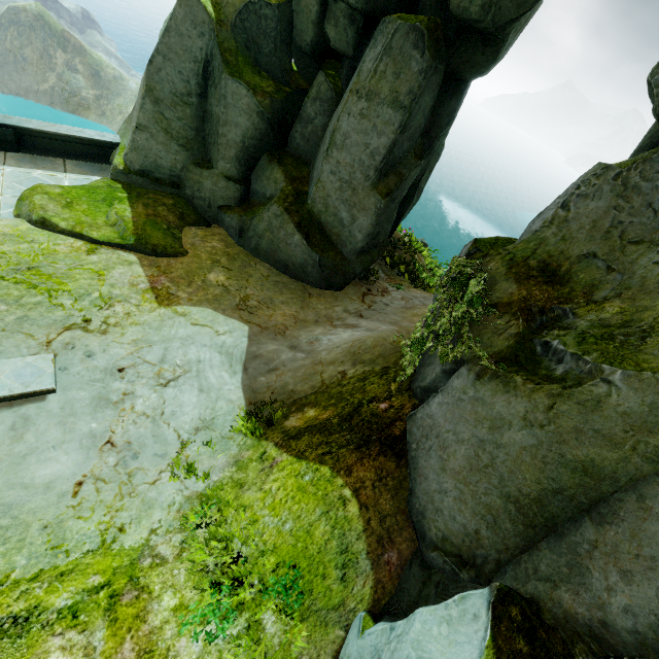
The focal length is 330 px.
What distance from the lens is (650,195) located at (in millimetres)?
4273

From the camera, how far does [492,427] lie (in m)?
3.79

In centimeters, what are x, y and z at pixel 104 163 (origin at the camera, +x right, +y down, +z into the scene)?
(-828, -612, 1213)

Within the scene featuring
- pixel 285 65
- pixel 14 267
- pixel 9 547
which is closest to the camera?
pixel 9 547

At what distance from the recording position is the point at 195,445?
19.6 feet

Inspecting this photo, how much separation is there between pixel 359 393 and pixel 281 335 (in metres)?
3.37

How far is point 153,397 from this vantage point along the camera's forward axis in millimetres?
6332

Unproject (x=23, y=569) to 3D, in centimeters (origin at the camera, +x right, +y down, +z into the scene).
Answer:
(-382, 300, 411)

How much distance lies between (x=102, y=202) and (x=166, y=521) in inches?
351

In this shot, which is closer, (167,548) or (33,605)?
(33,605)

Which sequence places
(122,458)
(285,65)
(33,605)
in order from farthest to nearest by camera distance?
(285,65) > (122,458) > (33,605)

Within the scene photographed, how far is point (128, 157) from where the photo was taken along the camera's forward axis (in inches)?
409

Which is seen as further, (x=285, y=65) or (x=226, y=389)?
(x=285, y=65)

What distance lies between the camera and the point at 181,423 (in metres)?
6.29

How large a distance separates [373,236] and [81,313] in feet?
25.1

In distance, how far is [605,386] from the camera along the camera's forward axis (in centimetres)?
328

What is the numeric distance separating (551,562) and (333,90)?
11.6 metres

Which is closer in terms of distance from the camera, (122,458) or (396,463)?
(396,463)

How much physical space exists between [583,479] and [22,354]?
8.54 metres

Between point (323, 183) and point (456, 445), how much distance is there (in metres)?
8.14

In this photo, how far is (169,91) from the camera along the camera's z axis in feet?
31.8

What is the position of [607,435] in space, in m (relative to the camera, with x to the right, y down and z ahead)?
(2.62, 1.00, 3.11)

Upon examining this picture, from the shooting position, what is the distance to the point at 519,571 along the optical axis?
3.10 metres
